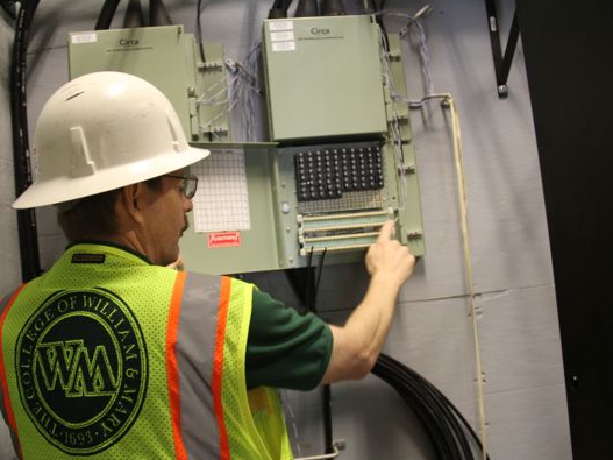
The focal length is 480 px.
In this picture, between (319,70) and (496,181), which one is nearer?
(319,70)

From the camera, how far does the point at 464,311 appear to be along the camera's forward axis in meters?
1.68

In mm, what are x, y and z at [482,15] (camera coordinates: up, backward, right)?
(767, -1761, 629)

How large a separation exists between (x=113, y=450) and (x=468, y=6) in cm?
176

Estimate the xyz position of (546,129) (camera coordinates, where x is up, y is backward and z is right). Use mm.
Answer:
(224, -1099, 536)

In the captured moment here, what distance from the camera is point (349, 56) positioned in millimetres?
1464

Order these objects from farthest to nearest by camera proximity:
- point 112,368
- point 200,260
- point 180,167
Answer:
point 200,260 → point 180,167 → point 112,368

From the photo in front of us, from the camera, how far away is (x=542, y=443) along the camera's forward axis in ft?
5.48

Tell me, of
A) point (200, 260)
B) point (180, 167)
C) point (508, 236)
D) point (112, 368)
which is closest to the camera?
point (112, 368)

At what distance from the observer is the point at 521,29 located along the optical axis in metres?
1.15

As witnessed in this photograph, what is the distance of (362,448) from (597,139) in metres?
1.18

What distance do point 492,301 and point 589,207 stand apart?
750mm

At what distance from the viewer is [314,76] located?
1.44m

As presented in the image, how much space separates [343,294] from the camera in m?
1.63

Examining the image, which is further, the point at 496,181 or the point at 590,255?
the point at 496,181

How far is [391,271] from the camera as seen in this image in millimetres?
1176

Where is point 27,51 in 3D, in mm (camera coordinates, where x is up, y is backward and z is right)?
(587, -1585, -922)

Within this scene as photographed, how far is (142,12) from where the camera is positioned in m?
1.59

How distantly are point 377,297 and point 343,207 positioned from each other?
512mm

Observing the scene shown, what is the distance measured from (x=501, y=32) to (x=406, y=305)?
3.39 ft

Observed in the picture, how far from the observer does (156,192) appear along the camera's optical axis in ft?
2.93

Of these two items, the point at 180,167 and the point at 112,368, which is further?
the point at 180,167

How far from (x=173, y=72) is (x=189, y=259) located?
554 mm
